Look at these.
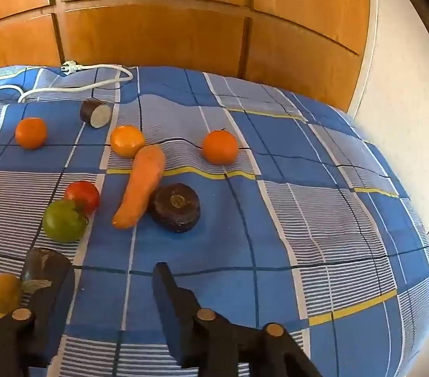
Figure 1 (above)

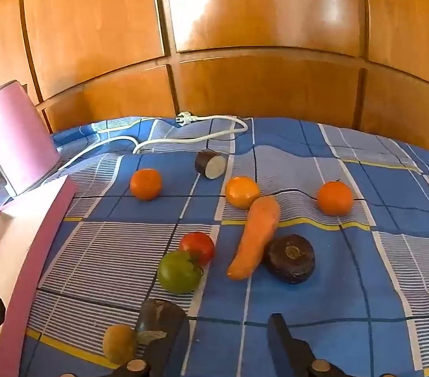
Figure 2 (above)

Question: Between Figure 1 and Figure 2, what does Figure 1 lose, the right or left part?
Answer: left

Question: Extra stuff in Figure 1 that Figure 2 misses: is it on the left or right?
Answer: right

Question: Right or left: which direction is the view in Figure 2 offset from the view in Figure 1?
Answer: left

